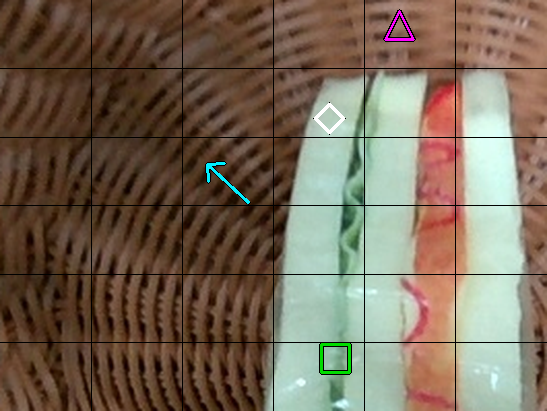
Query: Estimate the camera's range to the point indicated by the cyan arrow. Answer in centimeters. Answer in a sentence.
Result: From the viewpoint of this photo, the point indicated by the cyan arrow is 22.2 cm away.
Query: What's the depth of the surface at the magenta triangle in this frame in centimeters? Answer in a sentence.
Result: The surface at the magenta triangle has a depth from the camera of 20.4 cm.
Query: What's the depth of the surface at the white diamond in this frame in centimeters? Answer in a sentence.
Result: From the viewpoint of this photo, the surface at the white diamond is 19.0 cm away.
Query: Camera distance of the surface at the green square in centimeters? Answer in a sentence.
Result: The photo places the surface at the green square at a depth of 16.0 cm.
